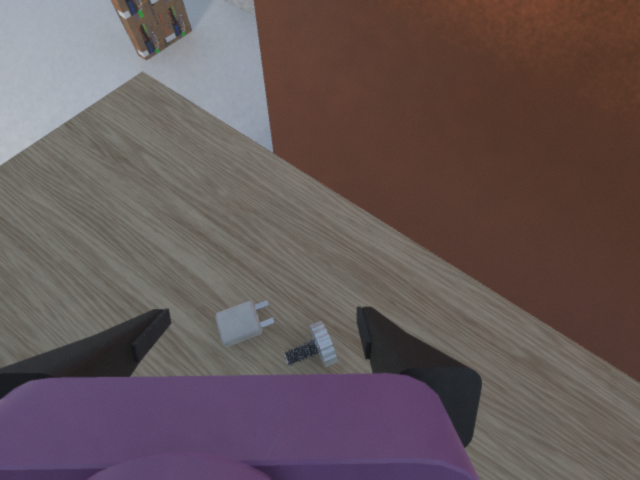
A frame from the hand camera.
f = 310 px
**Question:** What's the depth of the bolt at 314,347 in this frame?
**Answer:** Roughly 33.4 cm.

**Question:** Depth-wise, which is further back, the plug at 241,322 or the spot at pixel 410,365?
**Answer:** the plug at 241,322

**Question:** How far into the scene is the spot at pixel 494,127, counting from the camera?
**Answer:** I'd estimate 55.9 cm.

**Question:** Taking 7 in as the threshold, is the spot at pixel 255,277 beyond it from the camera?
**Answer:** yes

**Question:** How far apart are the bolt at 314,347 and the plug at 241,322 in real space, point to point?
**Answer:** Somewhere around 8.7 cm.

